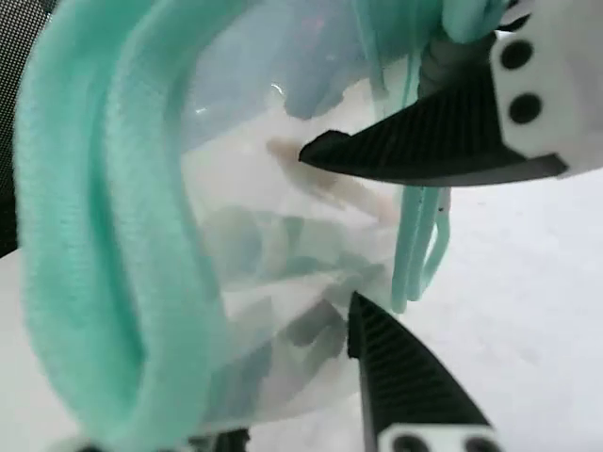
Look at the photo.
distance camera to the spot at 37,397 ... 14 inches.
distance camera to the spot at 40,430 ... 13 inches.
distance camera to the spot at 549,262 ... 13 inches.
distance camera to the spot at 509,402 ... 10 inches.
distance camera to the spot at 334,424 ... 11 inches.
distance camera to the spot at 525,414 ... 10 inches.
